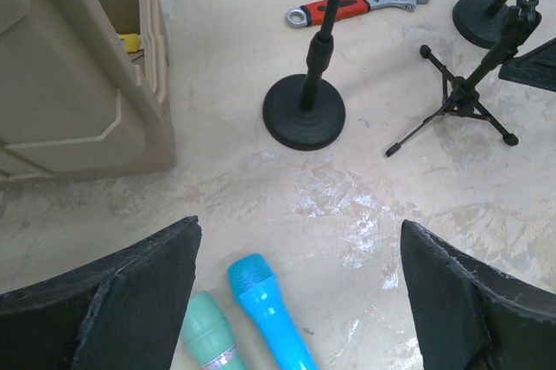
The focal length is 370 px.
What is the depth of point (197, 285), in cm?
39.7
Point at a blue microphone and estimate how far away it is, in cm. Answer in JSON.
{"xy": [252, 279], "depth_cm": 36.4}
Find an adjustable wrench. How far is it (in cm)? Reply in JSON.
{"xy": [306, 15], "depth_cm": 54.5}
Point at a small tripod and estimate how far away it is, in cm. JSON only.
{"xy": [461, 103], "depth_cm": 49.6}
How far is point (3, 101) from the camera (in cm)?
14.5
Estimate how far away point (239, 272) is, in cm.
36.8
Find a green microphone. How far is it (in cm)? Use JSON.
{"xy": [206, 335], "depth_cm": 34.4}
